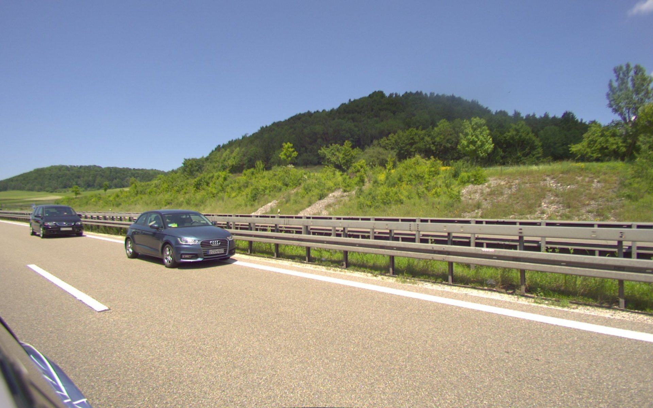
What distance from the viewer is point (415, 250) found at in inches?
274

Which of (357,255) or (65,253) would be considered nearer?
(357,255)

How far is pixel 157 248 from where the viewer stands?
864 centimetres

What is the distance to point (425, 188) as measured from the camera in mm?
36065

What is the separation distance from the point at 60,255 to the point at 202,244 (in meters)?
5.88

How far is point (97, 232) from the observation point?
21.7m

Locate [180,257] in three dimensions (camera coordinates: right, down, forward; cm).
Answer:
(-347, 130, 837)

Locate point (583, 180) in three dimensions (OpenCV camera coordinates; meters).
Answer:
(21.49, -1.77, 27.81)

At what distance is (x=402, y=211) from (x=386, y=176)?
330 inches

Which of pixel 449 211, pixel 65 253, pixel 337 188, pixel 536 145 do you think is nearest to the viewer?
pixel 65 253

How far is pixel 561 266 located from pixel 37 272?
35.5 feet

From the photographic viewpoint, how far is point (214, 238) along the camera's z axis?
891 centimetres

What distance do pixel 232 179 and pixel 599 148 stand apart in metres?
58.6

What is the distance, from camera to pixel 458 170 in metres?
36.1

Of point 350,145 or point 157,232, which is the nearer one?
point 157,232

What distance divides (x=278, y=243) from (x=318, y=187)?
123 feet

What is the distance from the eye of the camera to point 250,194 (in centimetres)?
5282

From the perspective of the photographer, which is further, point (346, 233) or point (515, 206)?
point (515, 206)

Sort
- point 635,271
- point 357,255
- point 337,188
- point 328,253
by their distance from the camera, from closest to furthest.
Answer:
point 635,271
point 357,255
point 328,253
point 337,188

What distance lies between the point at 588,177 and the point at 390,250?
30.4 meters

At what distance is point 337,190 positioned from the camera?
4646 centimetres

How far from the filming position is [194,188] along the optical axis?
71.6m

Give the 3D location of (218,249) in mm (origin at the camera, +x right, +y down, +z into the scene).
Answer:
(-2706, 1186, 8924)
